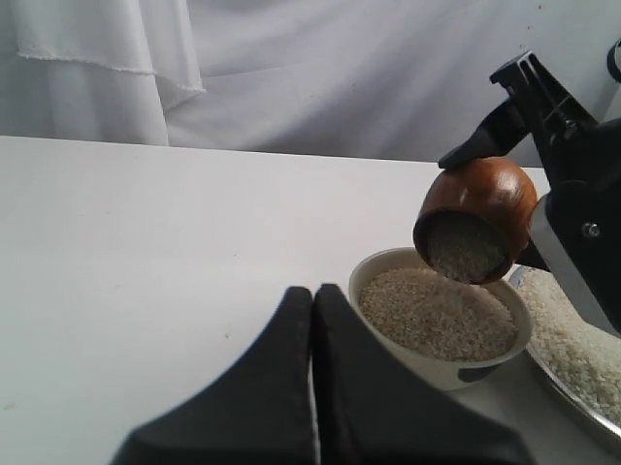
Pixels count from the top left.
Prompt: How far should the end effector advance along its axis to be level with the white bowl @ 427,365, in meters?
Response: about 0.158 m

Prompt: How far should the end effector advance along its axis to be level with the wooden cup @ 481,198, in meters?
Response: about 0.166 m

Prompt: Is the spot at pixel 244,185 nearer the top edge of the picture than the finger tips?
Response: yes

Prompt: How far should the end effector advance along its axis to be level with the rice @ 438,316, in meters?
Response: about 0.216 m

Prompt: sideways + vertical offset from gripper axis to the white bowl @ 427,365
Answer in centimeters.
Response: 7.6 cm right, then 13.4 cm down

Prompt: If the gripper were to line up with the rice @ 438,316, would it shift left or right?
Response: right

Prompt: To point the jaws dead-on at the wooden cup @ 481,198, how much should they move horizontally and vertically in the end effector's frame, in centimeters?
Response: 10.0 cm right, then 2.0 cm down

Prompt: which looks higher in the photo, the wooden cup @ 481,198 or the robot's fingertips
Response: the wooden cup @ 481,198

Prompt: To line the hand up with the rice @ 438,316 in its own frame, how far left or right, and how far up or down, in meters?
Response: 0.098 m right, then 0.134 m down

